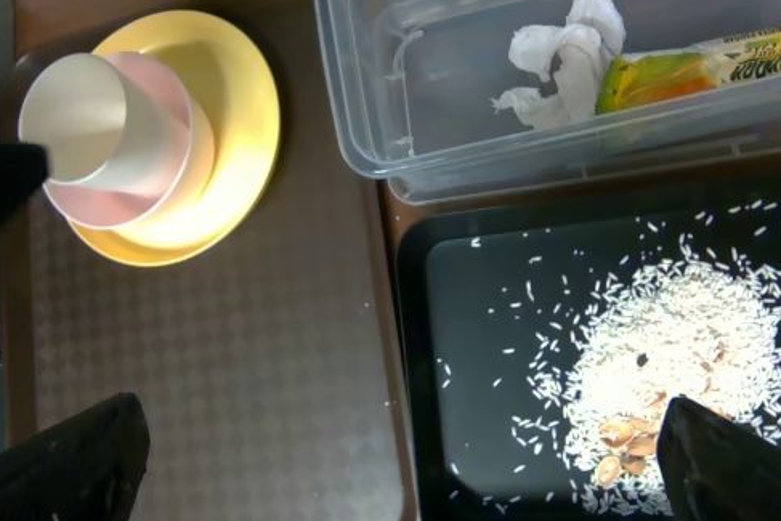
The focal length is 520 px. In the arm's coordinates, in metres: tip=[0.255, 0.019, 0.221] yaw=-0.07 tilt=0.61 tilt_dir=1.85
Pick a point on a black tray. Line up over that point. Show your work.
Black tray: pixel (481, 334)
Spot straight below the gripper: (485, 361)
Offset right in the picture: about -0.002 m
Offset up in the picture: about 0.017 m
Picture right, in the arm's axes = (cos(yaw), sin(yaw)) = (cos(-0.07), sin(-0.07)) = (0.998, -0.070)
Picture up, in the arm's axes = (-sin(yaw), cos(yaw)) = (0.070, 0.998)
Move = offset right * picture right + offset up * picture up = -0.002 * (0.998, -0.070) + 0.017 * (0.070, 0.998) = (-0.001, 0.017) m
New position = tip + move = (0.255, 0.019) + (-0.001, 0.017) = (0.254, 0.036) m
Length of the move = sqrt((-0.001)^2 + 0.017^2) = 0.017 m
Lined up already (within 0.02 m)? 0.017 < 0.02, so yes
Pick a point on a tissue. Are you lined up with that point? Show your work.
Tissue: pixel (565, 53)
Spot straight below the gripper: (485, 361)
Offset right in the picture: about 0.049 m
Offset up in the picture: about 0.171 m
Picture right, in the arm's axes = (cos(yaw), sin(yaw)) = (cos(-0.07), sin(-0.07)) = (0.998, -0.070)
Picture up, in the arm's axes = (-sin(yaw), cos(yaw)) = (0.070, 0.998)
Move = offset right * picture right + offset up * picture up = 0.049 * (0.998, -0.070) + 0.171 * (0.070, 0.998) = (0.061, 0.167) m
New position = tip + move = (0.255, 0.019) + (0.061, 0.167) = (0.316, 0.186) m
Length of the move = sqrt(0.061^2 + 0.167^2) = 0.178 m
Lined up (within 0.02 m)? 0.178 >= 0.02, so no
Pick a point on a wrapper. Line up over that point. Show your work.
Wrapper: pixel (706, 63)
Spot straight below the gripper: (485, 361)
Offset right in the picture: about 0.120 m
Offset up in the picture: about 0.160 m
Picture right, in the arm's axes = (cos(yaw), sin(yaw)) = (cos(-0.07), sin(-0.07)) = (0.998, -0.070)
Picture up, in the arm's axes = (-sin(yaw), cos(yaw)) = (0.070, 0.998)
Move = offset right * picture right + offset up * picture up = 0.120 * (0.998, -0.070) + 0.160 * (0.070, 0.998) = (0.131, 0.151) m
New position = tip + move = (0.255, 0.019) + (0.131, 0.151) = (0.386, 0.170) m
Length of the move = sqrt(0.131^2 + 0.151^2) = 0.200 m
Lined up already (within 0.02 m)? 0.200 >= 0.02, so no
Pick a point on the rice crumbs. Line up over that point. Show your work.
Rice crumbs: pixel (675, 342)
Spot straight below the gripper: (485, 361)
Offset right in the picture: about 0.106 m
Offset up in the picture: about 0.013 m
Picture right, in the arm's axes = (cos(yaw), sin(yaw)) = (cos(-0.07), sin(-0.07)) = (0.998, -0.070)
Picture up, in the arm's axes = (-sin(yaw), cos(yaw)) = (0.070, 0.998)
Move = offset right * picture right + offset up * picture up = 0.106 * (0.998, -0.070) + 0.013 * (0.070, 0.998) = (0.107, 0.006) m
New position = tip + move = (0.255, 0.019) + (0.107, 0.006) = (0.362, 0.025) m
Length of the move = sqrt(0.107^2 + 0.006^2) = 0.107 m
Lined up already (within 0.02 m)? 0.107 >= 0.02, so no
